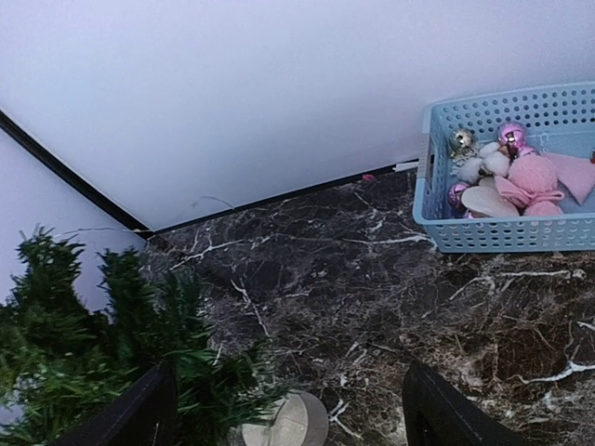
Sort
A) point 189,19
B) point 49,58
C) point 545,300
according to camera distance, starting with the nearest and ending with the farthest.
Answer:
1. point 545,300
2. point 189,19
3. point 49,58

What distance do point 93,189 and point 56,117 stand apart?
277 millimetres

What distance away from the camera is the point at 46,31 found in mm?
398

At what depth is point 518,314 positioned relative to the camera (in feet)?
0.886

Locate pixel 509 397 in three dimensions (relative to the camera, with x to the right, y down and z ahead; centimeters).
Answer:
(21.7, 17.1, 23.0)

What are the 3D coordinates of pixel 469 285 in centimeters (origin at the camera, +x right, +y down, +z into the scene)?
(21.0, 7.2, 32.4)

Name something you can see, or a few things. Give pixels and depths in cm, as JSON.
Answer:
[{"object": "pale blue perforated basket", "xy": [507, 234], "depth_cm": 28.2}]

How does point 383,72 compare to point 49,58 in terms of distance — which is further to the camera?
point 49,58

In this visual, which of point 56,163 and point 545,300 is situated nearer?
point 545,300

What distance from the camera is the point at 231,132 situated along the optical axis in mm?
555

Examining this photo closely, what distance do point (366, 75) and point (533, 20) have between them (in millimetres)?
249

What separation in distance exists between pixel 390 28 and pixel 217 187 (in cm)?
49.2

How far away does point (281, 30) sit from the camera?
0.375 metres

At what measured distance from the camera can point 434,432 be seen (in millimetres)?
72

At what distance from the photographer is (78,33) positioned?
1.332ft

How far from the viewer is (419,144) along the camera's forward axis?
481mm

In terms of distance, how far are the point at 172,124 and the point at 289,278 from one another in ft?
1.188

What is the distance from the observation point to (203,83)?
47.4cm
